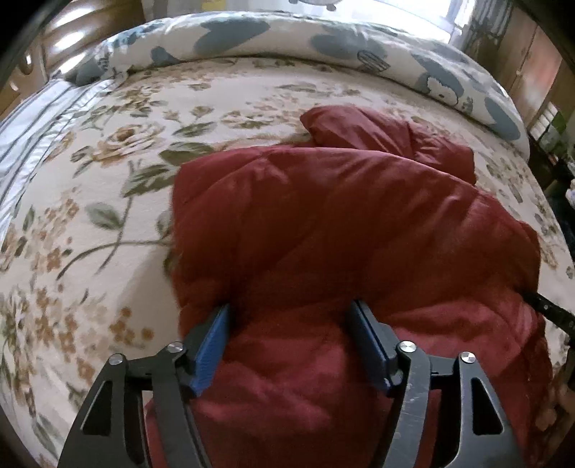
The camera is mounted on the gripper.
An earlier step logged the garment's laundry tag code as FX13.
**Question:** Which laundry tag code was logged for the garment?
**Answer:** FX13

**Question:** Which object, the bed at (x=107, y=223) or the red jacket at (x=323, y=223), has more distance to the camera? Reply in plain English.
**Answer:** The bed, it's more distant.

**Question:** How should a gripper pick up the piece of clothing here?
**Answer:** Pinch a fold of the fabric gently and lift slowly so it doesn't snag or slip.

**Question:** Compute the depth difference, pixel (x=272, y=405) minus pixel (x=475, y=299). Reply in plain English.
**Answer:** Depth difference is -0.025 metres.

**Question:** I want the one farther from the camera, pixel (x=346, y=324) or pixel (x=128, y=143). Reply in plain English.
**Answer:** Pixel (x=128, y=143), by depth.

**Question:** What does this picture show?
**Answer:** A folded or bunched dark red garment lies on a floral-patterned cloth, with dark gripper fingers reaching in from the bottom of the view.

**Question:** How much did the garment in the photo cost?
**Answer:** The photo can't tell its price.

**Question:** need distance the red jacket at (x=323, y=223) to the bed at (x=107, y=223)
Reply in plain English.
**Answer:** It comes to 0.228 metres.

